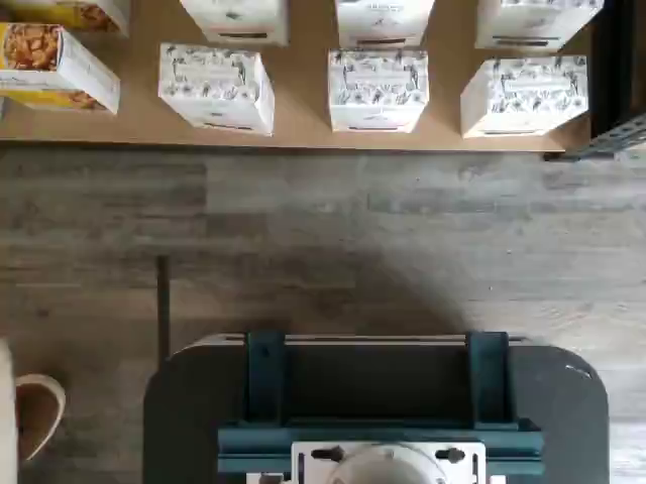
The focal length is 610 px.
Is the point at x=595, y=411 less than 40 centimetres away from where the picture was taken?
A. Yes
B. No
B
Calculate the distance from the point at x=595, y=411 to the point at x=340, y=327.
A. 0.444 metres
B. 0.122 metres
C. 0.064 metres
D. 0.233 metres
A
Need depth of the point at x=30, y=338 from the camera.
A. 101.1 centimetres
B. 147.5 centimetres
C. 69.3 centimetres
A
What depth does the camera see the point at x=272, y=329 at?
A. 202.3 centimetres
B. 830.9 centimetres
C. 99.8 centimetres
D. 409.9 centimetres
C
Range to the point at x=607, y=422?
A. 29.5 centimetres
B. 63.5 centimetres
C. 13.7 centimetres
B
